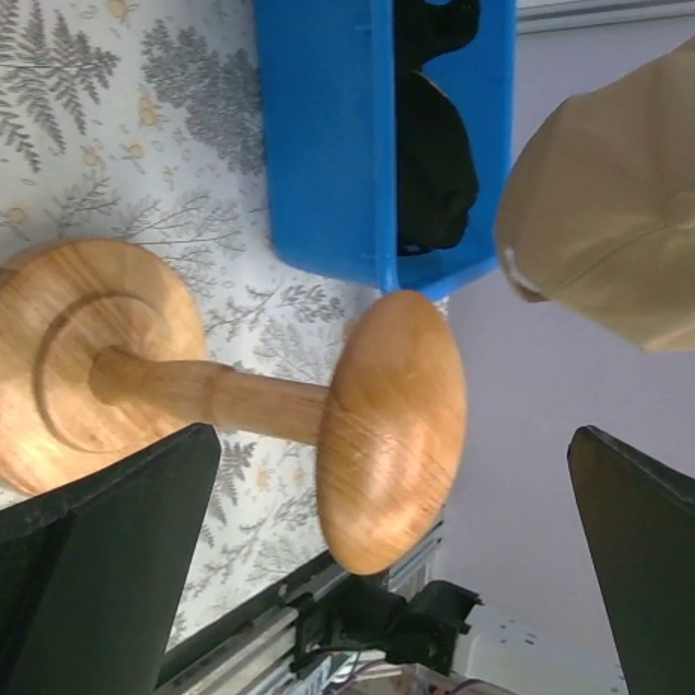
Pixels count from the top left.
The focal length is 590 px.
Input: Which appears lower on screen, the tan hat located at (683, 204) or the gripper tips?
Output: The gripper tips
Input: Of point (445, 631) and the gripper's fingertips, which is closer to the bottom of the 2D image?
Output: Point (445, 631)
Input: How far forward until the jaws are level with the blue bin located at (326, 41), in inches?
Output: Approximately 13.4 inches
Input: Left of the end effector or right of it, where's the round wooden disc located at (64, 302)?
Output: Left
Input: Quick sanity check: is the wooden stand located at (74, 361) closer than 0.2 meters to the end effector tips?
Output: No
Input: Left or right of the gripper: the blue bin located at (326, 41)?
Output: Left
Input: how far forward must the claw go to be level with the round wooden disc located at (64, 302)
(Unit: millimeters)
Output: Approximately 137 millimeters
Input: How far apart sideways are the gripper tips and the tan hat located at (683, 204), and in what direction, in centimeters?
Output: 13.8 centimeters to the right
